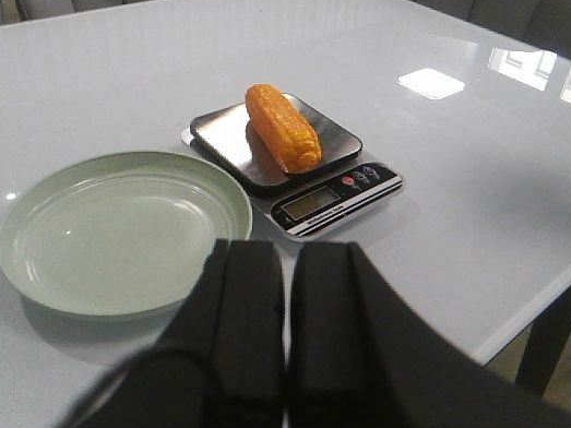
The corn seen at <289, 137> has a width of 4.3 centimetres.
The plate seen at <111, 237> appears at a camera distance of 45.6 centimetres.
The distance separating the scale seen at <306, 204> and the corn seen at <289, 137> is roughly 6.3 centimetres.
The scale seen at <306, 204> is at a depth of 48.1 centimetres.
